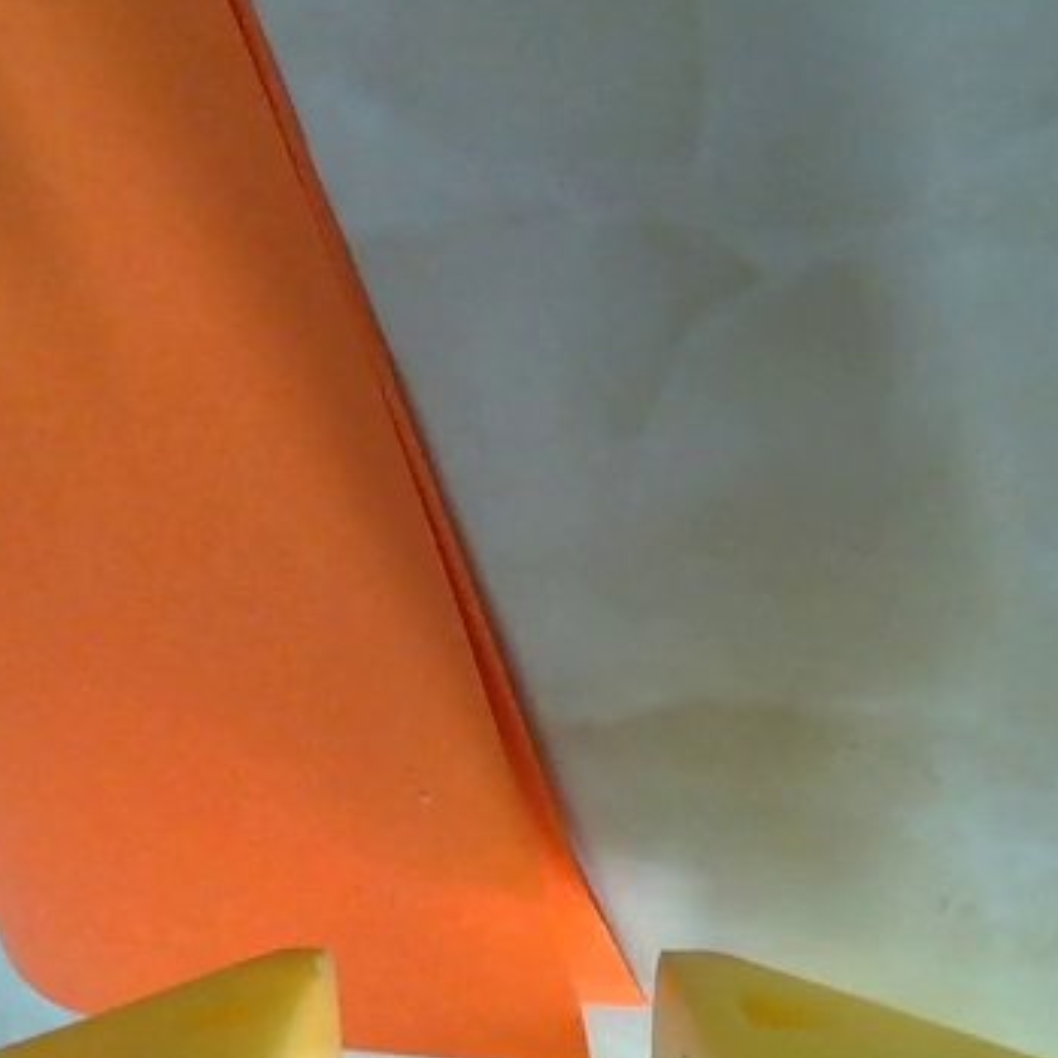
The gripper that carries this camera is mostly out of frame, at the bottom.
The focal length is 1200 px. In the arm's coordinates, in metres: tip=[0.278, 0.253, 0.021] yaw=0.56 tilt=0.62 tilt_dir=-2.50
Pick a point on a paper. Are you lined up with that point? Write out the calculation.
Paper: at (98, 486)
Spot straight below the gripper: (574, 923)
Offset right in the image ≈ -0.053 m
Offset up in the image ≈ 0.027 m
Image right, in the arm's axes = (cos(yaw), sin(yaw)) = (cos(0.56), sin(0.56)) = (0.847, 0.531)
Image up, in the arm's axes = (-sin(yaw), cos(yaw)) = (-0.531, 0.847)
Move = offset right × image right + offset up × image up = -0.053 × (0.847, 0.531) + 0.027 × (-0.531, 0.847) = (-0.059, -0.005) m
New position = tip + move = (0.278, 0.253) + (-0.059, -0.005) = (0.219, 0.248) m
Length of the move = √((-0.059)² + (-0.005)²) = 0.059 m
Lined up (within 0.02 m)? 0.059 ≥ 0.02, so no
